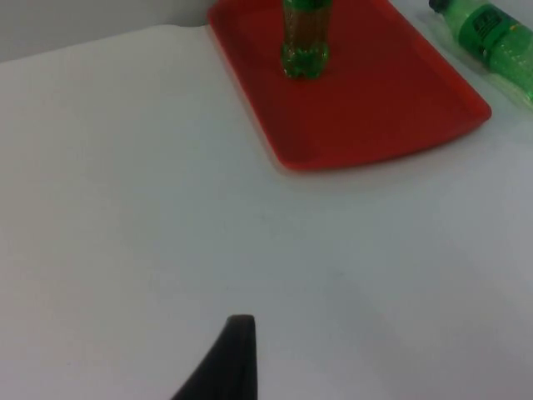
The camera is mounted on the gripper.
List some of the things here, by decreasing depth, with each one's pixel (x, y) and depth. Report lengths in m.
- red tray: [384, 92], 0.625 m
- green plastic bottle: [505, 45], 0.613 m
- green plastic bottle: [305, 48], 0.612 m

